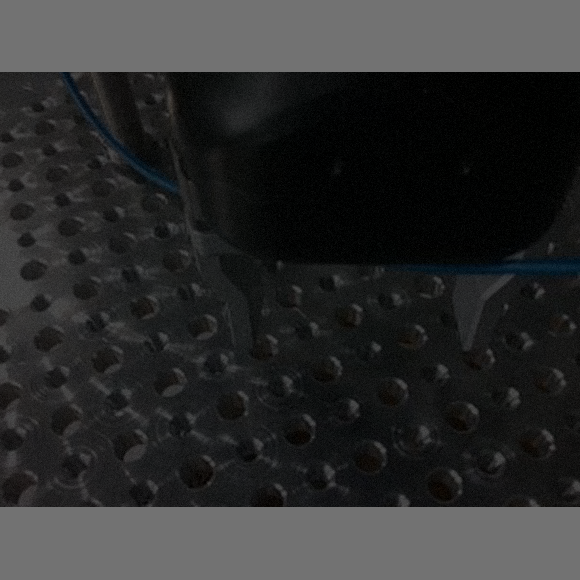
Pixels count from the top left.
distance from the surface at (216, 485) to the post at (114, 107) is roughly 0.13 m
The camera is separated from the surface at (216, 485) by 0.15 m.
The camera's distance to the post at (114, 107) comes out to 0.20 m.
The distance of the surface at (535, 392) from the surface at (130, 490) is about 0.11 m.
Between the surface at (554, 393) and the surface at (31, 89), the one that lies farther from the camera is the surface at (31, 89).
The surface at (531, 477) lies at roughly 0.15 m from the camera.
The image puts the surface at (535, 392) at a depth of 0.16 m.
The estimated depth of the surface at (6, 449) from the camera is 0.16 m.
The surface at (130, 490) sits 0.15 m from the camera.
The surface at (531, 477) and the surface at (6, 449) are 0.14 m apart.
